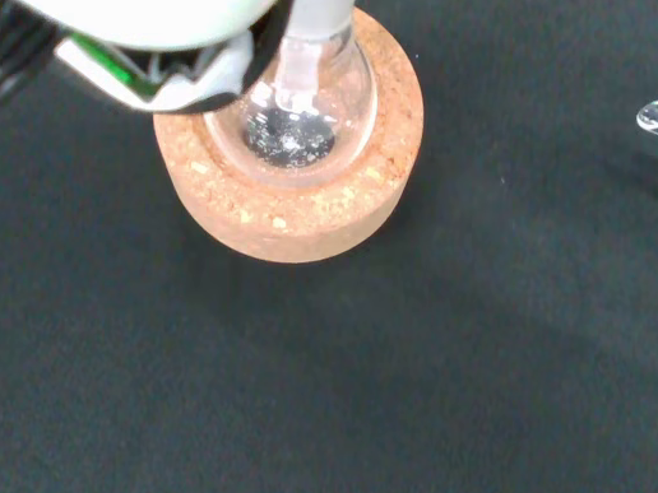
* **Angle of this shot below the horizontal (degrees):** 72 deg
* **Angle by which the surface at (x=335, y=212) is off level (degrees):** 7 deg
